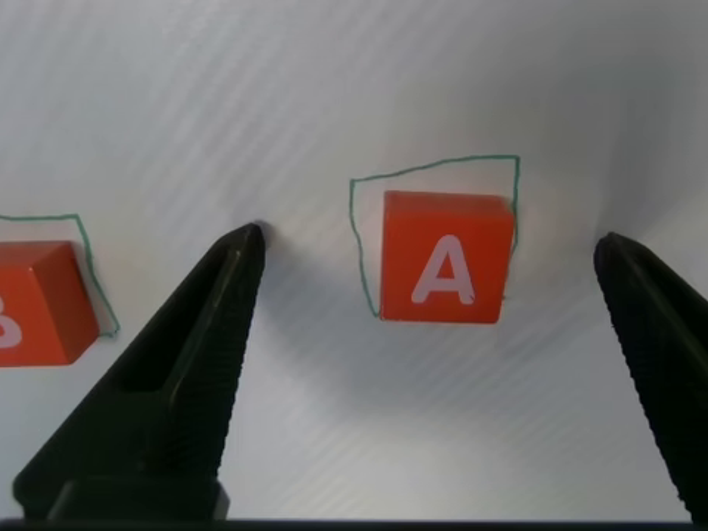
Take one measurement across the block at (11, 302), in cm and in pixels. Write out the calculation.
Physical size ≈ 3.1 cm
Opposite edges: (10, 242), (13, 364)
Size in pixels = √((13 − 10)² + (364 − 242)²) = 122 px
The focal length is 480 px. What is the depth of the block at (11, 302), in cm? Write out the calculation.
Depth = focal length × physical size / size in pixels = 480 × 3.1 / 122 = 12.2 cm
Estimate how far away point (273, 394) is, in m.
0.145
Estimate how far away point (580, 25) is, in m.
0.105
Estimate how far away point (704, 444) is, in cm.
7.8
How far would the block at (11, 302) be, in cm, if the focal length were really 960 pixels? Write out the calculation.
Depth = focal length × physical size / size in pixels = 960 × 3.1 / 122 = 24.4 cm
